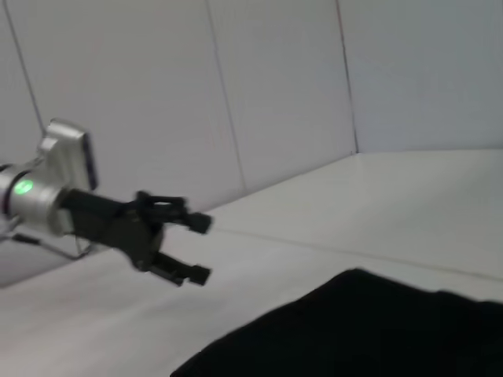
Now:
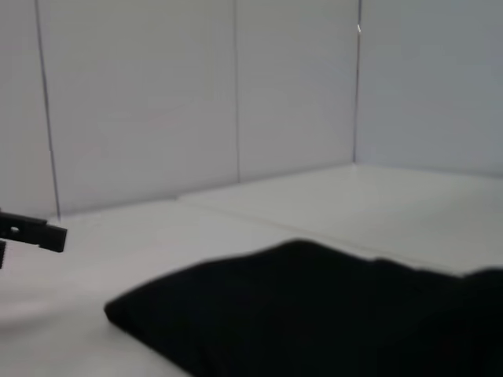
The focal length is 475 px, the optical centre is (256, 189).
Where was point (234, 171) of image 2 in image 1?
[240, 184]
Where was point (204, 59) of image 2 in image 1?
[193, 86]
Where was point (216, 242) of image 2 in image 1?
[223, 267]
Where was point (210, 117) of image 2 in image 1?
[208, 139]
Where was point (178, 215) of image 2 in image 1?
[189, 241]
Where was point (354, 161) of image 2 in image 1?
[356, 152]
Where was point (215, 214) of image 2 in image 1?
[224, 234]
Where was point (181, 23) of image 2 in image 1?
[164, 57]
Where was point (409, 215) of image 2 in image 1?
[407, 208]
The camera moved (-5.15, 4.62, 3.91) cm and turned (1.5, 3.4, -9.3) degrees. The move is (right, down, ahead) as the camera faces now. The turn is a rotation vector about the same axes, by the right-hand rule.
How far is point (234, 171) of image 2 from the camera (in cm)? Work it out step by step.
Match in image 1: (240, 184)
Lens distortion: small
Corrected for the turn = (240, 184) rotated by (-1.5, -3.4, 9.3) degrees = (212, 192)
Disparity in x = 212 − 234 = -22 px
Pixels from centre = 212 − 256 = -44 px
Depth = (focal length × move right − pixels from centre × move ahead) ÷ disparity = (475 × (-5.15) − (-44) × 3.91) ÷ (-22) = (-2446.25 − (-172.04)) ÷ (-22) = -2274.21 ÷ (-22) = 103.4 cm
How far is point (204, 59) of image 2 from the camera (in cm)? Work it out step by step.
Match in image 1: (193, 86)
Lens distortion: small
Corrected for the turn = (193, 86) rotated by (-1.5, -3.4, 9.3) degrees = (181, 87)
Disparity in y = 87 − 59 = 28 px
Pixels from centre = 87 − 189 = -102 px
Depth = (focal length × move down − pixels from centre × move ahead) ÷ disparity = (475 × 4.62 − (-102) × 3.91) ÷ 28 = (2194.5 − (-398.82)) ÷ 28 = 2593.32 ÷ 28 = 92.6 cm
